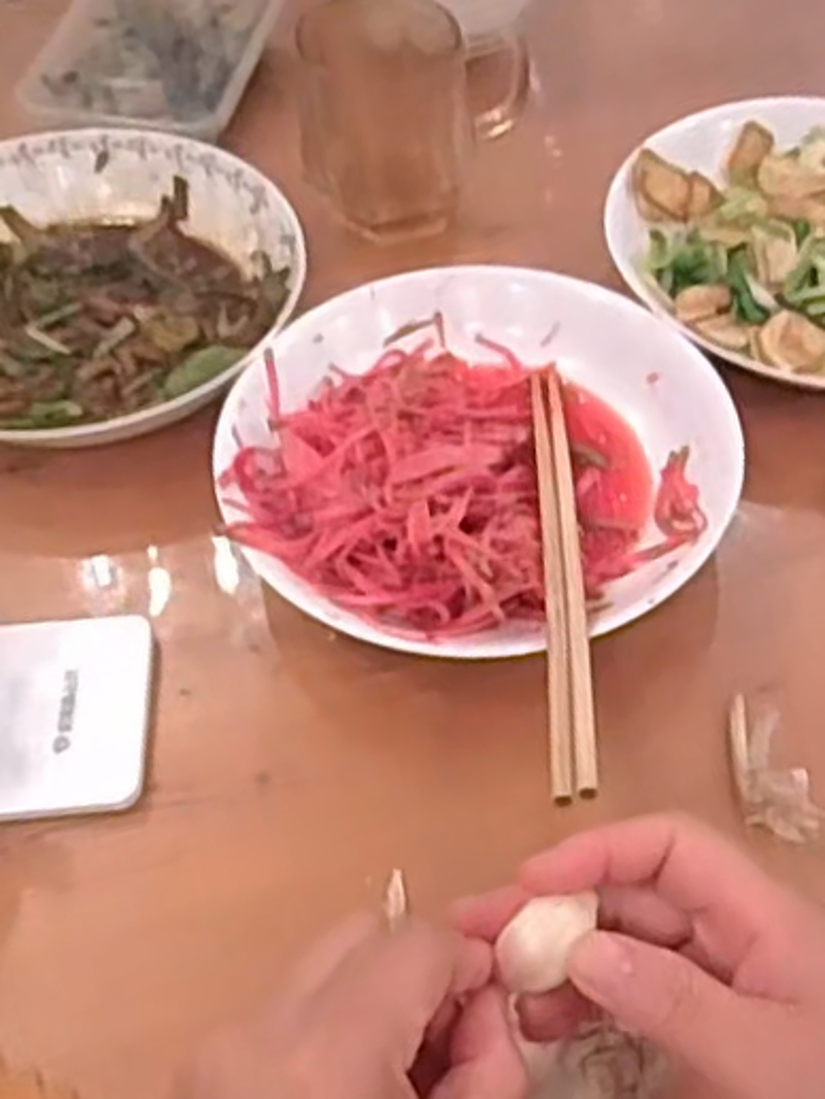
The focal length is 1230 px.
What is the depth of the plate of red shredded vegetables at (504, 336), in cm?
50.6
